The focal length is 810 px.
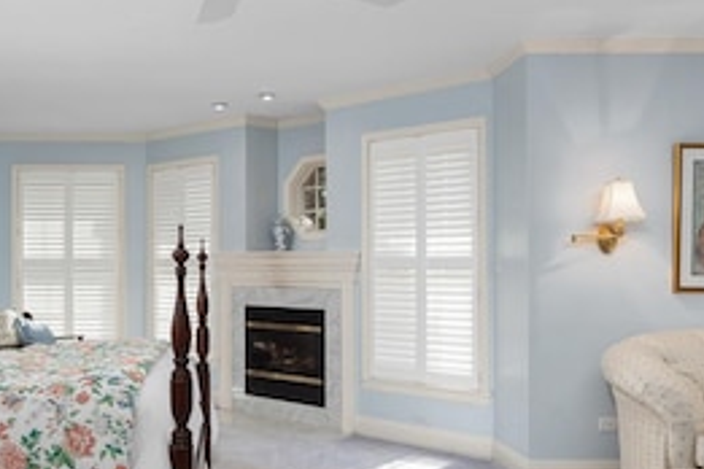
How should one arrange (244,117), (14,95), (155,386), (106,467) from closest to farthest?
(106,467) < (155,386) < (14,95) < (244,117)

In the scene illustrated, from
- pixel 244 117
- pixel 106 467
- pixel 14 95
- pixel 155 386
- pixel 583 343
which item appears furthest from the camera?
pixel 244 117

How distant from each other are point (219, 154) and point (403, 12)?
3062mm

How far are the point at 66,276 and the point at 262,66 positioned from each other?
318cm

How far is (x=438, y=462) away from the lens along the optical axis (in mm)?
5025

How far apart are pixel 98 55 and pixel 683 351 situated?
358 cm

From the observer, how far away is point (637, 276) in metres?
4.70

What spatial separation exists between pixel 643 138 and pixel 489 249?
108 centimetres

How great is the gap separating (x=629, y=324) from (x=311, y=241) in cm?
270

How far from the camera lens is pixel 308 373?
6.06m

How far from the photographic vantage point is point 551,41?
4.62 metres

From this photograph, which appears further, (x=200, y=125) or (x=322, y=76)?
(x=200, y=125)

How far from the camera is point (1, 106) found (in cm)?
584

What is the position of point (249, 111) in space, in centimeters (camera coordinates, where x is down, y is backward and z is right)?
(-98, -646, -85)

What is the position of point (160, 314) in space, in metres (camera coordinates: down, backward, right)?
(0.72, -7.03, -1.73)

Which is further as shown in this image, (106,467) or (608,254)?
(608,254)

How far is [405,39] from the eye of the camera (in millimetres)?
4509

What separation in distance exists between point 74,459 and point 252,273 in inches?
158

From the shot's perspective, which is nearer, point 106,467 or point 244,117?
point 106,467

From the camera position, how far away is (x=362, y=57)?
489 centimetres

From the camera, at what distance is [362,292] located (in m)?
5.77

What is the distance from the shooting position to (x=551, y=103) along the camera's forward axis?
4.68m

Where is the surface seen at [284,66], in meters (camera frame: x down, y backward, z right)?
(-1.04, -5.01, -0.44)
